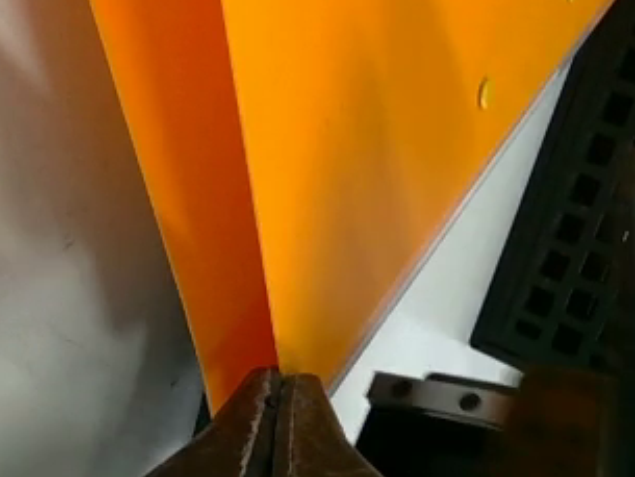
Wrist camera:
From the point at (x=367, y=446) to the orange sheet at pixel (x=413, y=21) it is 123 millimetres.
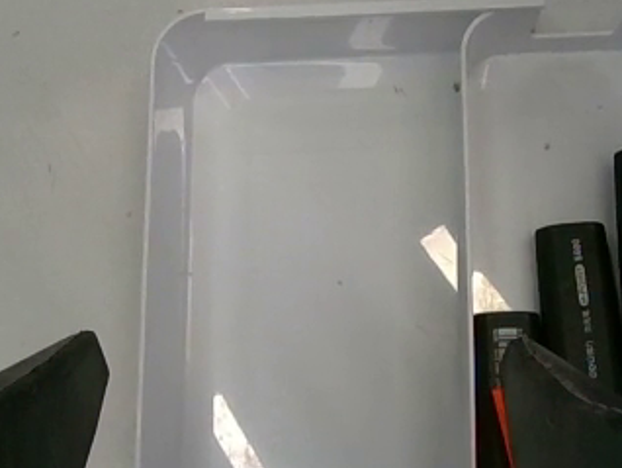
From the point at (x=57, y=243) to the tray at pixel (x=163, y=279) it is 63 millimetres.
